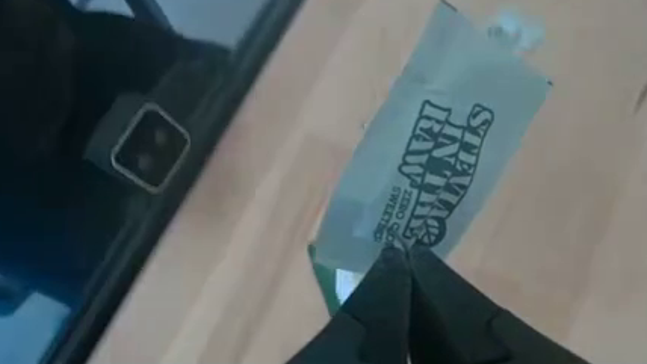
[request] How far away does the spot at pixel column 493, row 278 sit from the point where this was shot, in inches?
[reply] Estimated at 9.2 inches.
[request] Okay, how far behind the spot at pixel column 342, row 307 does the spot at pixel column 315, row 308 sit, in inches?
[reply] My estimate is 7.2 inches.
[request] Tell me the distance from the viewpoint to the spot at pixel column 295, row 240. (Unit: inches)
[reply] It's about 11.0 inches away.
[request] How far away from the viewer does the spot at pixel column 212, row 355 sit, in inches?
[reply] Its depth is about 10.5 inches.
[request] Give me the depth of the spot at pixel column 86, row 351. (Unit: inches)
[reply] The depth is 11.7 inches.
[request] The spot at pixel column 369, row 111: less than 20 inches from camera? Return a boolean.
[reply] true
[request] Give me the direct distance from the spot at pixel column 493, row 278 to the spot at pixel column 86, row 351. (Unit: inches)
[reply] Best guess: 9.4 inches.
